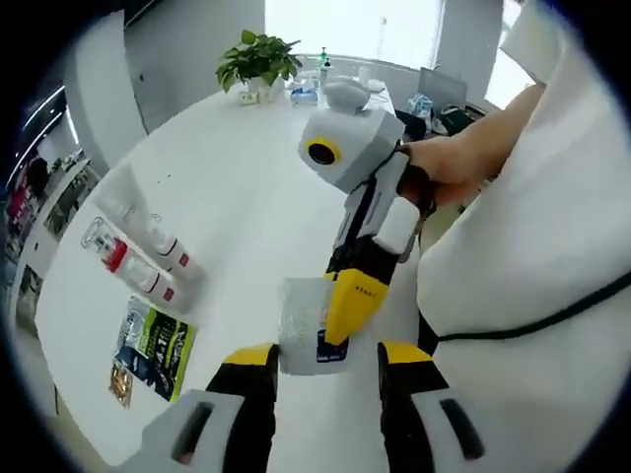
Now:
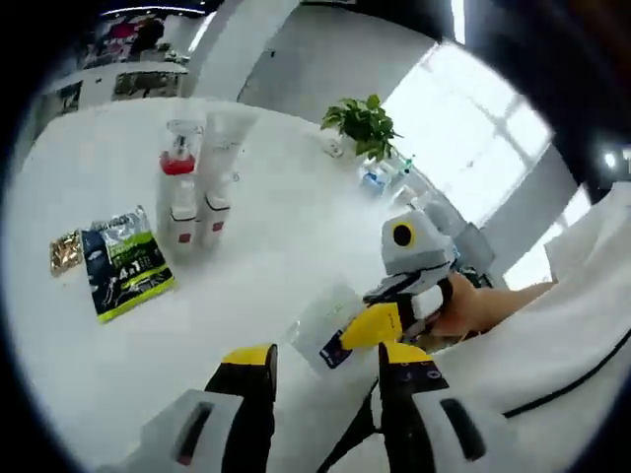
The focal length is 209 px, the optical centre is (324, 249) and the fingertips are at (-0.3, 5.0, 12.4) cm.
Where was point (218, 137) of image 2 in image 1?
[118, 207]
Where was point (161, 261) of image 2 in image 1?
[173, 322]
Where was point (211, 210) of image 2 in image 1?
[166, 256]
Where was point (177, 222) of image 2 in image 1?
[152, 291]
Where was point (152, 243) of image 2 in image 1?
[159, 315]
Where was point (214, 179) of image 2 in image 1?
[145, 234]
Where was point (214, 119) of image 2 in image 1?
[103, 201]
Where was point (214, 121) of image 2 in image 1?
[104, 202]
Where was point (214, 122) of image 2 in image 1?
[105, 202]
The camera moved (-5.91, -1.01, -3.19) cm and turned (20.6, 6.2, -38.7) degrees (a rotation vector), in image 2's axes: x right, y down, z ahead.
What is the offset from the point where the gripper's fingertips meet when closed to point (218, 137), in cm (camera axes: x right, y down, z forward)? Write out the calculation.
In image 1: (118, 207)
Lens distortion: too large to triangulate
Estimated depth ≈ 17.5 cm
Right of the camera ≈ -11.1 cm
Down from the camera ≈ -11.8 cm
From the fingertips = (right, down, depth) - fingertips = (-11.1, -11.8, 17.5) - (-0.3, 5.0, 12.4) = (-10.8, -16.8, 5.1) cm
Is that point where the fingertips would close? no
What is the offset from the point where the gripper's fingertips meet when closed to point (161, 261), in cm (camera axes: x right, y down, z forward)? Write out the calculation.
In image 1: (173, 322)
Lens distortion: too large to triangulate
Estimated depth ≈ 19.8 cm
Right of the camera ≈ -20.0 cm
Down from the camera ≈ 1.5 cm
From the fingertips = (right, down, depth) - fingertips = (-20.0, 1.5, 19.8) - (-0.3, 5.0, 12.4) = (-19.7, -3.5, 7.4) cm
Is that point where the fingertips would close? no
